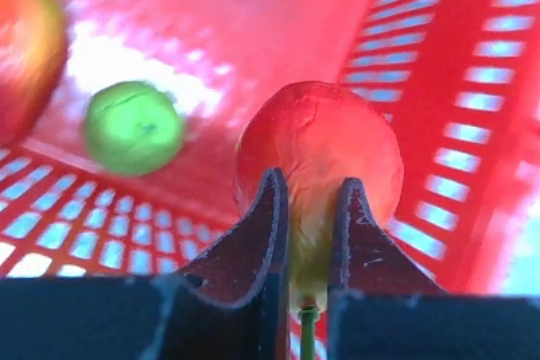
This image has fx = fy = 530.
From the image, the width of the green fruit at (132, 124) is estimated at 6.2 centimetres.
Ranking the green fruit at (132, 124) and the red-orange fruit at (318, 150) by depth, the farther comes out as the green fruit.
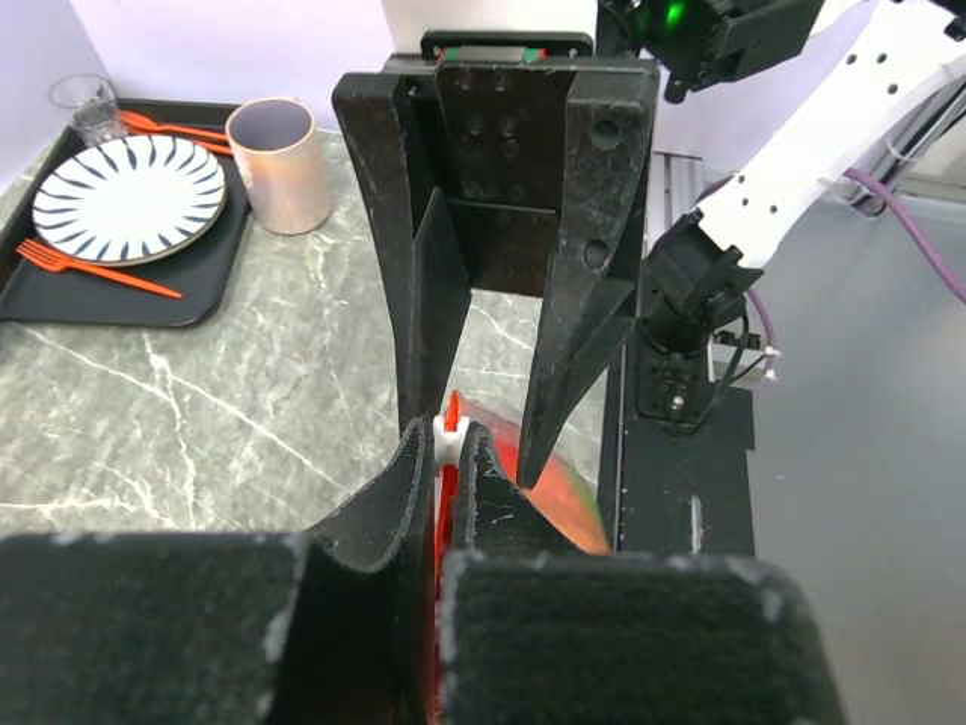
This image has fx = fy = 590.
From the image, the width of the pinkish cup at (281, 165) is estimated at 8.6 centimetres.
Ranking the small white slider at (449, 435) and the striped plate at (129, 194) by depth, the farther comes out as the striped plate.
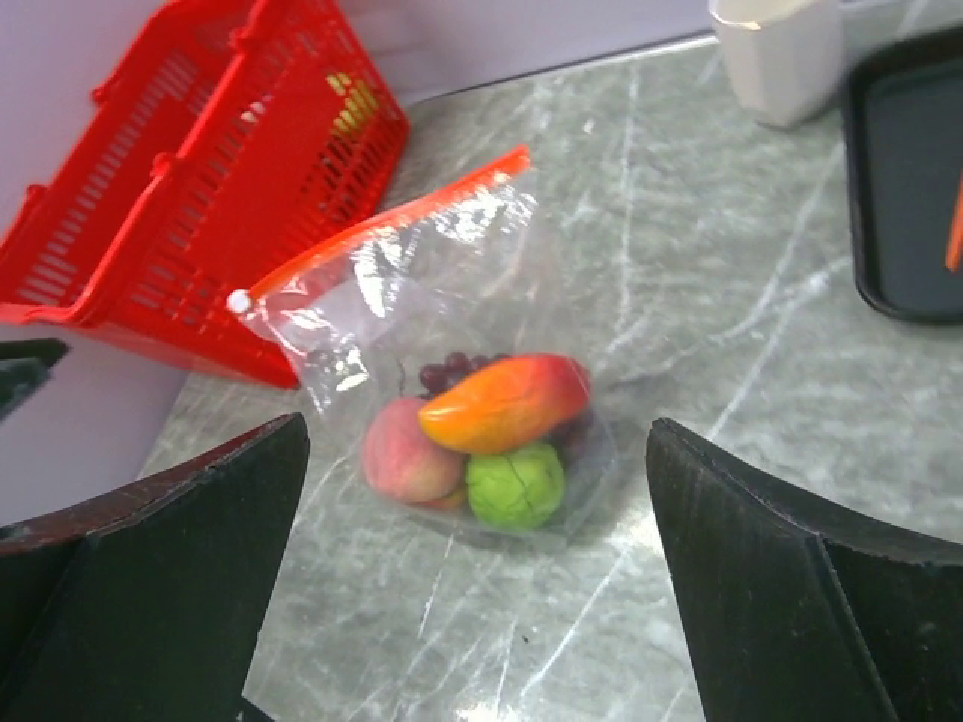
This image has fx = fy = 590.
From the image, the width of the mango at (504, 400) is estimated at 5.6 centimetres.
